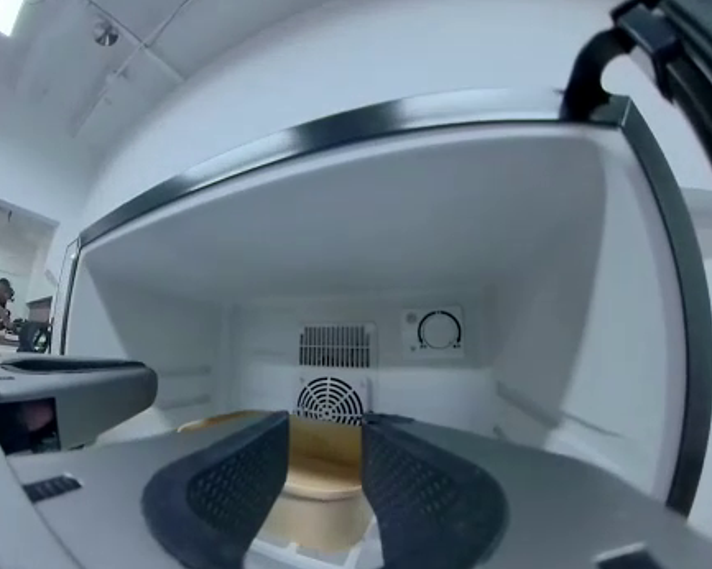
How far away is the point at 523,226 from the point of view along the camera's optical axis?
121 mm

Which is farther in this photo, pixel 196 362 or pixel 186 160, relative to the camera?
pixel 186 160

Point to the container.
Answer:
(328, 476)

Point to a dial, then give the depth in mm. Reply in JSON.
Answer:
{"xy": [439, 333], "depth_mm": 265}

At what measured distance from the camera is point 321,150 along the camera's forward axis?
0.09 meters

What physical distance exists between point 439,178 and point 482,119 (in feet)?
0.09

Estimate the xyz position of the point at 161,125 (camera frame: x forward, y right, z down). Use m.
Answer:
(1.287, -1.346, -1.166)

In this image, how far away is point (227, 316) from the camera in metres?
0.34

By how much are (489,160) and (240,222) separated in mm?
123

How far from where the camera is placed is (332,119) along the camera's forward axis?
9.5 cm

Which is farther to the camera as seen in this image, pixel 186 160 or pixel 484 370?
pixel 186 160

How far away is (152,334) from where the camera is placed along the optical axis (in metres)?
0.22

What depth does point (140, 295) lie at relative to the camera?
21.3 cm

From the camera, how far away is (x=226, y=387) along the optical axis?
1.037 ft

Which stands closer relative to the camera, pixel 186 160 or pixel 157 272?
pixel 157 272

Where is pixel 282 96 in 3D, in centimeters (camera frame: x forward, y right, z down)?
(90.4, -29.9, -82.5)

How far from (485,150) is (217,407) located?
40.5 cm

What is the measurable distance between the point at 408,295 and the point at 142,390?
0.847ft

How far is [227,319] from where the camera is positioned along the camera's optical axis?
336 mm
